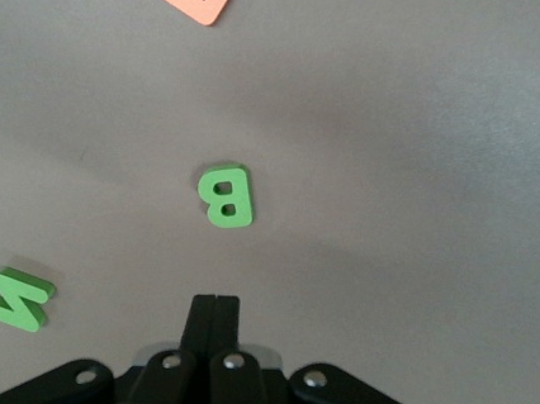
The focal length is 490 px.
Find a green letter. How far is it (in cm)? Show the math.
Position in the image: (223, 189)
Edge pixels: (220, 166), (229, 227)
Size in pixels = √((229 - 220)² + (227 - 166)²) = 62 px
True size ≈ 3.3 cm
Distance from the camera = focal length × true size / size in pixels = 490 × 3.3 / 62 = 26.1 cm
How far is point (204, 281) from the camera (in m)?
0.270
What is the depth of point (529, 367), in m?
0.277
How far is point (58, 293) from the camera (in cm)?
27.6
